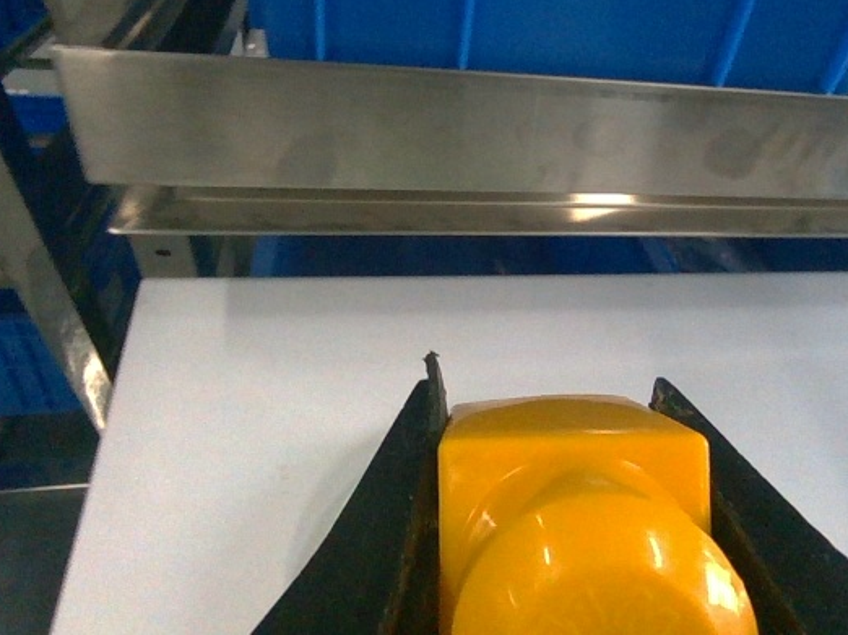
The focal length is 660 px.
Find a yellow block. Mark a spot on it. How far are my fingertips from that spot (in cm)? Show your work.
Where the fingertips would meet: pixel (542, 407), depth ~ 10.0 cm
Yellow block: pixel (574, 497), depth ~ 6.7 cm
Ahead = object depth - fingertip depth = 6.7 - 10.0 = -3.3 cm
Right of the fingertips ~ 0.0 cm
Down from the fingertips ~ 0.2 cm
Distance = sqrt(ahead**2 + right**2 + down**2) = sqrt((-3.3)**2 + 0.0**2 + 0.2**2) = 3.3 cm
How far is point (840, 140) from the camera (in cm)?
37.0
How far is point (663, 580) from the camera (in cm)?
5.4
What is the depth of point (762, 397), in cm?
42.8
